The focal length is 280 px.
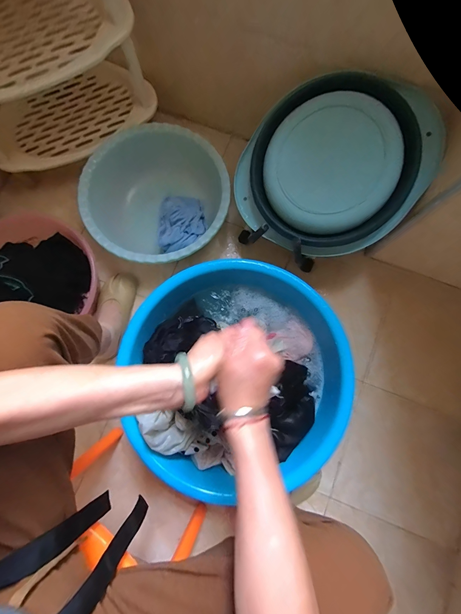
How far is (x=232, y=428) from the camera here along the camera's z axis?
1.036 feet

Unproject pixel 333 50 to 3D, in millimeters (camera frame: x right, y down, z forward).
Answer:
(216, -540, 585)

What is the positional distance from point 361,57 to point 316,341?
62.0 cm

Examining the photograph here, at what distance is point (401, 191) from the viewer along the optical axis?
1.815 feet

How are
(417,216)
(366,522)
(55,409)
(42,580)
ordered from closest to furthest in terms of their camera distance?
(55,409) < (42,580) < (417,216) < (366,522)

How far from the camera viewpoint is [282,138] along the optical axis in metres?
0.598

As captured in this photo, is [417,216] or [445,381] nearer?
[417,216]

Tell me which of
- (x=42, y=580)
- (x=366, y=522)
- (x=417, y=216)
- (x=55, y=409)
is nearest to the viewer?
(x=55, y=409)

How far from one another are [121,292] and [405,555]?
0.959m

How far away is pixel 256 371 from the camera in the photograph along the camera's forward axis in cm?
32.3

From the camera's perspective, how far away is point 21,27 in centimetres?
60.6

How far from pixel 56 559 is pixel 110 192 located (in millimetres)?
775

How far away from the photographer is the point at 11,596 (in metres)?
0.303

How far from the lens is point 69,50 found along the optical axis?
600 millimetres

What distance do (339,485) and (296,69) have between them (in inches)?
39.13

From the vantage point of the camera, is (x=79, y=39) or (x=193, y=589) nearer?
(x=193, y=589)

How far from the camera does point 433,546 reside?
649mm

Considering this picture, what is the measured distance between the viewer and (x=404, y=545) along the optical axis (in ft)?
2.198

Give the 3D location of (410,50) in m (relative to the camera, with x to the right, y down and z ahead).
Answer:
(0.364, -0.518, 0.561)

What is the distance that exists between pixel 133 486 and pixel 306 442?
1.498 ft

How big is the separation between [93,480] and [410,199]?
976 millimetres

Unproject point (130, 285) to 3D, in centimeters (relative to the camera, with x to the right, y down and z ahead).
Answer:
(-28.2, -6.1, 78.1)

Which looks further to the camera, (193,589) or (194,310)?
(194,310)
